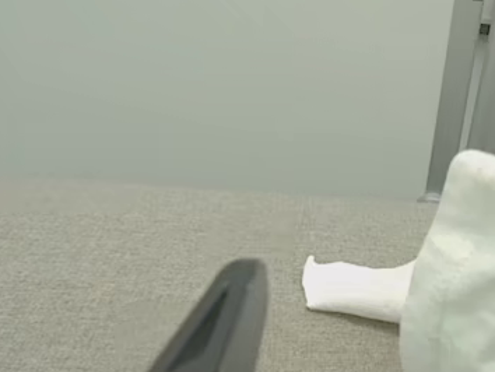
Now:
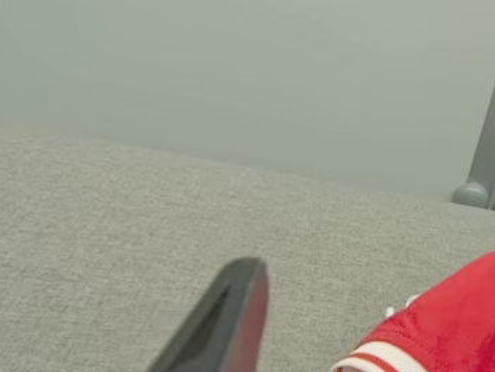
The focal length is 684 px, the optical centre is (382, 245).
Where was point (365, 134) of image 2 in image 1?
[326, 159]
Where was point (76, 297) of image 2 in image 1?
[89, 299]
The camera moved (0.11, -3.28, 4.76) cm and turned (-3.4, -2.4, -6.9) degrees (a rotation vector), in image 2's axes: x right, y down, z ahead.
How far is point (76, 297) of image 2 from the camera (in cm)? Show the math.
Match in image 1: (89, 299)
Lens distortion: small
Without the rotation = (89, 299) rotated by (3.4, 2.4, 6.9) degrees = (121, 225)
Disparity in y = 225 - 297 = -72 px
Pixels from centre = 225 - 245 = -20 px
Depth = (focal length · move down - pixels from centre · move ahead) / disparity = (684 · (-3.28) - (-20) · 4.76) / (-72) = (-2243.52 - (-95.2)) / (-72) = -2148.32 / (-72) = 29.8 cm
